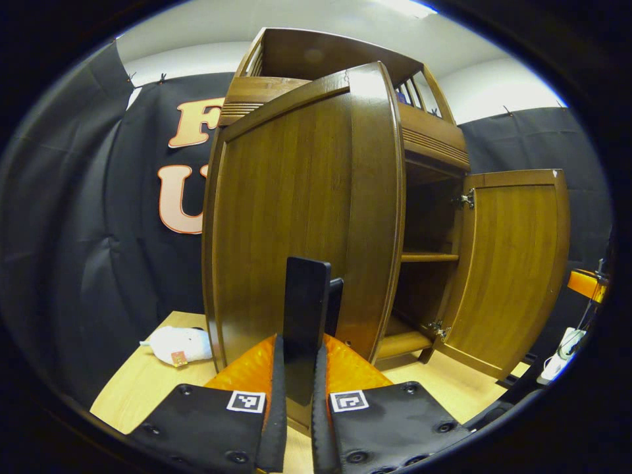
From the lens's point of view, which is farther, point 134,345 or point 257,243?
point 134,345

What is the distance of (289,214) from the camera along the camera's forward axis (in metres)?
0.194

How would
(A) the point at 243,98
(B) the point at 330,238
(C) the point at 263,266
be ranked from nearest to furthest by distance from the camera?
1. (B) the point at 330,238
2. (C) the point at 263,266
3. (A) the point at 243,98

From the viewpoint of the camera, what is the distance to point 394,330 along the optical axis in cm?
55.0

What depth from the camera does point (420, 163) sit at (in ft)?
1.247

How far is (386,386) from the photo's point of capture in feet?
0.224

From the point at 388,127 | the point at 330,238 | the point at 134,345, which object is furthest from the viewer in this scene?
the point at 134,345

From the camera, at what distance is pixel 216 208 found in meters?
0.300

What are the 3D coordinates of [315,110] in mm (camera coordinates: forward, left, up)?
(171, -3, 139)

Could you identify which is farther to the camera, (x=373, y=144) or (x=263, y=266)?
(x=263, y=266)

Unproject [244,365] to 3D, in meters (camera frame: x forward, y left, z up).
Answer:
(0.087, 0.035, -0.077)

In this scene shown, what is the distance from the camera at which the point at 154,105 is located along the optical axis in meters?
0.631

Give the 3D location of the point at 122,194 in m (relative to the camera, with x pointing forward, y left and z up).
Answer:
(0.606, 0.828, 0.219)

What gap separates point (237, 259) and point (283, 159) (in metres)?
0.153

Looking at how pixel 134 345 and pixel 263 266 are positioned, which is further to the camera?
pixel 134 345

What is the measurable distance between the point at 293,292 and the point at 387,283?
62 millimetres

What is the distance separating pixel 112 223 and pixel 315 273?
38.44 inches

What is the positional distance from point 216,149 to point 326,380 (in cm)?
36.7

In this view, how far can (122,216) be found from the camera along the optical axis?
0.615m

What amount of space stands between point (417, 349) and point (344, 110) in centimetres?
59.3

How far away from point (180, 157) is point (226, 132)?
1.995 ft

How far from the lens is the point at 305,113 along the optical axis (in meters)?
0.179

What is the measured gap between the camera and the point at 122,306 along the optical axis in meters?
0.579
